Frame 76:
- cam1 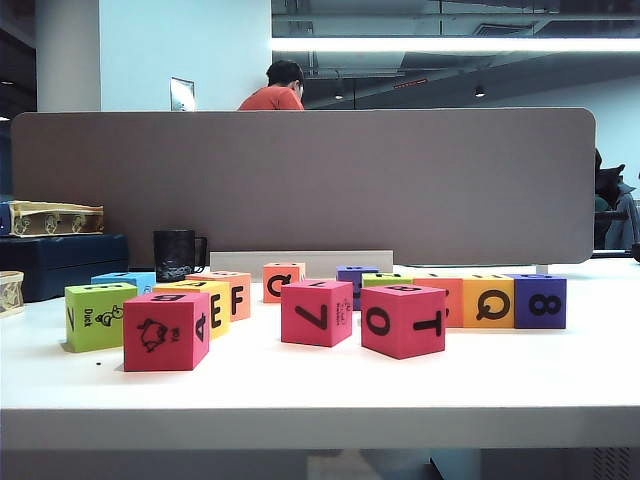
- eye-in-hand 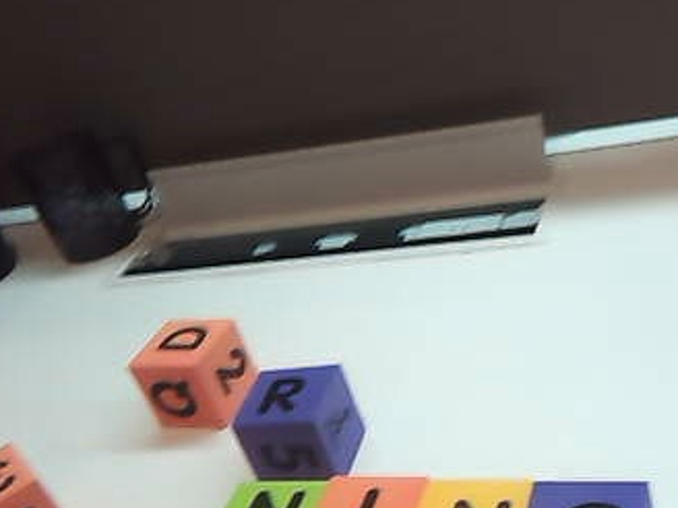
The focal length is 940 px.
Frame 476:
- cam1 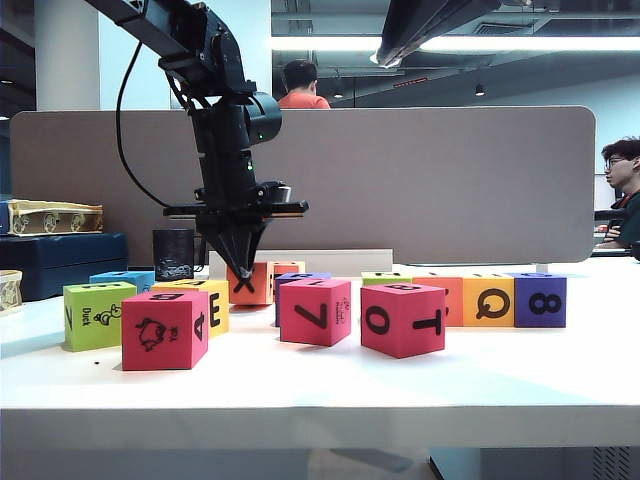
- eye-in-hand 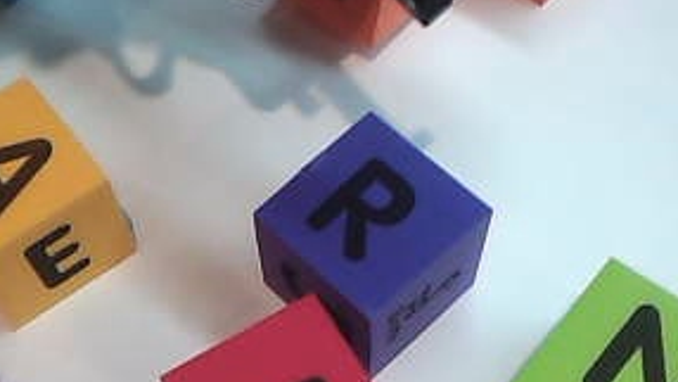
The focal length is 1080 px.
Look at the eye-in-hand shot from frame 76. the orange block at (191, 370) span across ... 7.2 centimetres.
